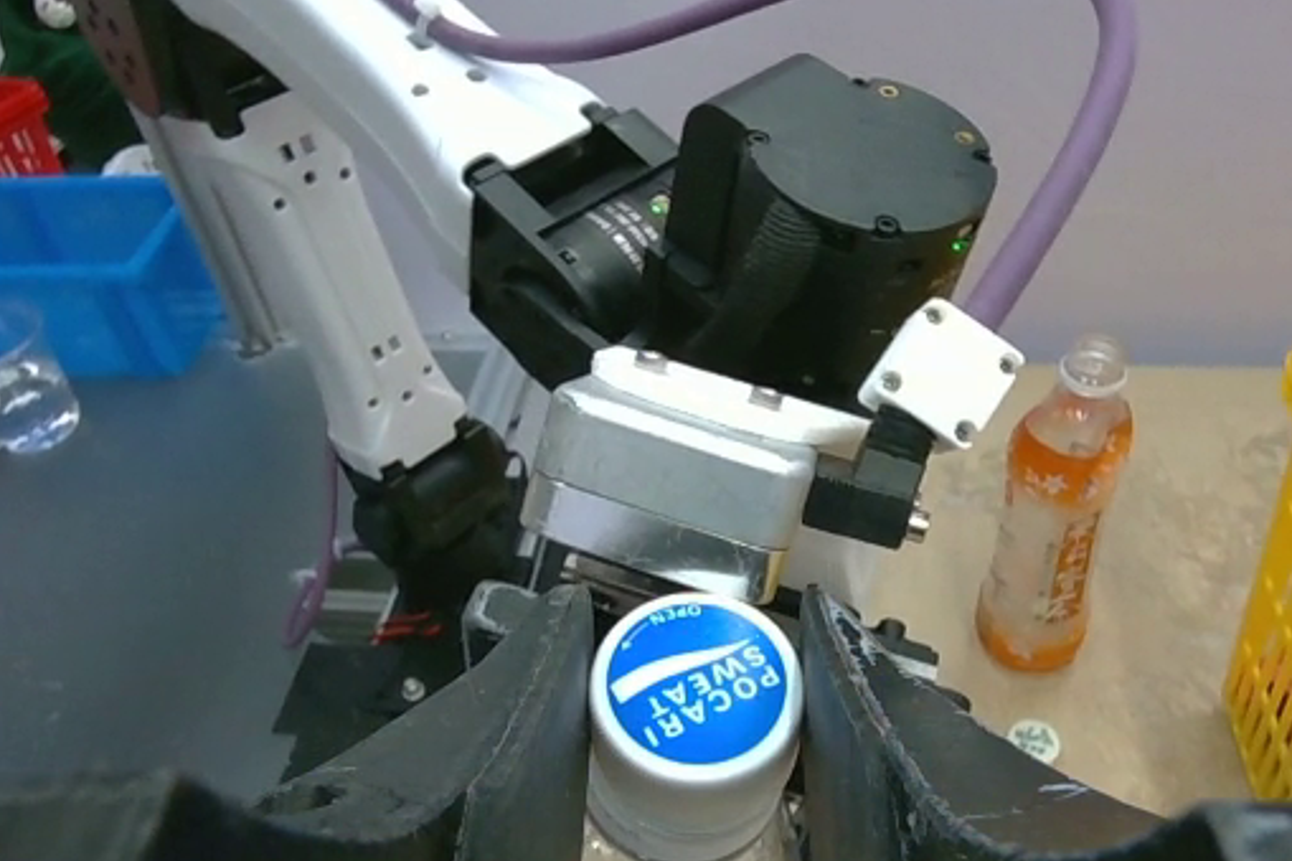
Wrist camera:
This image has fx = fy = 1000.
Would a block dropped immediately to the image-right of the cap at pixel (696,676) crowd the space between the cap at pixel (696,676) and the bottle at pixel (1069,445)?
Answer: Yes
If the robot exchanged the positions of the bottle at pixel (1069,445) and the cap at pixel (696,676), would the bottle at pixel (1069,445) appear on the left or right of the cap at pixel (696,676)?
Answer: Left
If this were one lens of a stereo pair, which would show the larger disparity between left and right images: the bottle at pixel (1069,445) or the cap at pixel (696,676)?
Answer: The cap
